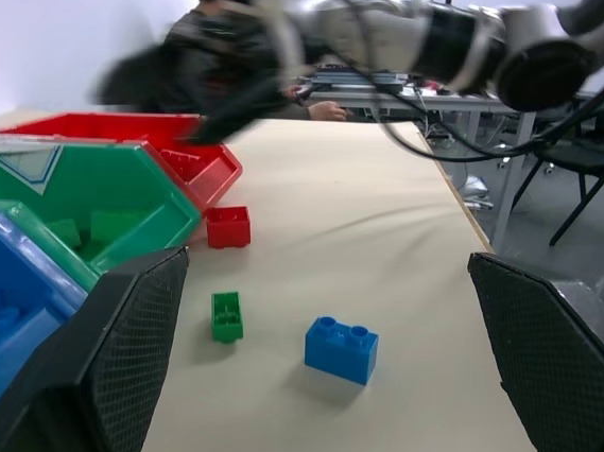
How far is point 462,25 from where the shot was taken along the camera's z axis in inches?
12.38

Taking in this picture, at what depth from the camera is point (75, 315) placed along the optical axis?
0.07 m

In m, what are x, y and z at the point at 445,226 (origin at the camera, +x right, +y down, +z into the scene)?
(0.124, 0.001, 0.361)

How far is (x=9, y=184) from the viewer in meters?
0.30

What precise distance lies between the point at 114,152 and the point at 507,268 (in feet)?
0.90

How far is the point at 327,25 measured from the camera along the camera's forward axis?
305 mm

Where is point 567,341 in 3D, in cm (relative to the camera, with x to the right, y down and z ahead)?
(4.3, 1.9, 6.6)

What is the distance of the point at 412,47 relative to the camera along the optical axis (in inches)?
12.70

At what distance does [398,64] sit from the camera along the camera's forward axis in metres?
0.34

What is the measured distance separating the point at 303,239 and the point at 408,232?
0.09 metres

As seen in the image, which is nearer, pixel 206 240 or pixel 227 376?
pixel 227 376

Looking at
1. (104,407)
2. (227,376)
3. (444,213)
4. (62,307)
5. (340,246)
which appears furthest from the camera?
(444,213)

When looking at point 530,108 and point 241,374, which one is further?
point 530,108

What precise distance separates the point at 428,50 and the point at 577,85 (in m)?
0.12

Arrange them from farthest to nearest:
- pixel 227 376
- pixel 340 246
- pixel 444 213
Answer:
pixel 444 213 > pixel 340 246 > pixel 227 376

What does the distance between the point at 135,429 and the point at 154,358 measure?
1.3 centimetres

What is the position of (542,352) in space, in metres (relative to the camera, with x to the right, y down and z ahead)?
(0.042, 0.022, 0.072)

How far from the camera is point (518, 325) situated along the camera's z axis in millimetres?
80

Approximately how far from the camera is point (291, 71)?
11.16 inches

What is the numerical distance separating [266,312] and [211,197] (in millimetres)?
126

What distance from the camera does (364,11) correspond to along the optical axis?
30.3 centimetres

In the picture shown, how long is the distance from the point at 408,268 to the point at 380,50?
169 mm

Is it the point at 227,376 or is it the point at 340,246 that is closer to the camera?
the point at 227,376
